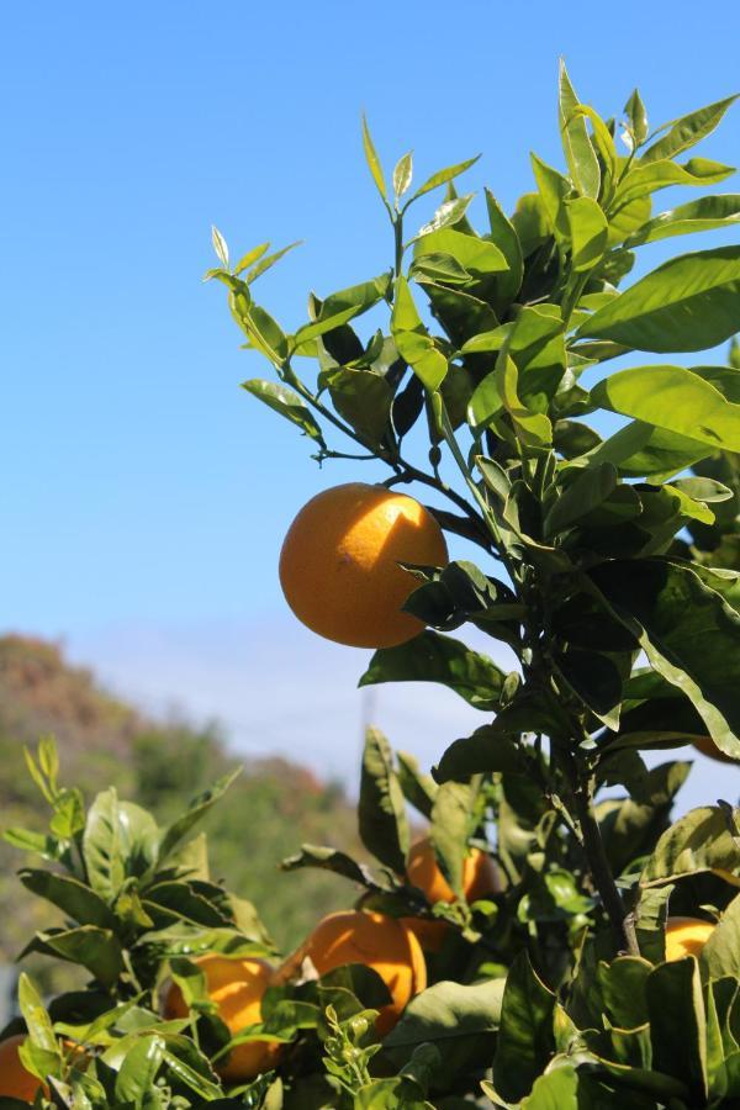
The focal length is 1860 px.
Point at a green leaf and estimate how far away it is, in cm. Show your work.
Location: (439, 669)
Opposite edges: (373, 656), (503, 681)
Size in pixels = sqrt((503 - 373)^2 + (681 - 656)^2) = 132 px
True size: about 6.2 cm
Depth = focal length * true size / size in pixels = 1860 * 6.2 / 132 = 87.4 cm
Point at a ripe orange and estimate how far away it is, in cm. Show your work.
Location: (358, 564)
Opposite edges: (328, 639), (389, 490)
Size in pixels = sqrt((389 - 328)^2 + (639 - 490)^2) = 161 px
True size: about 7.3 cm
Depth = focal length * true size / size in pixels = 1860 * 7.3 / 161 = 84.3 cm
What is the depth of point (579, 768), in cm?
83.8
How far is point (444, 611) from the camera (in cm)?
78.6
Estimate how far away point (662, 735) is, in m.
0.83
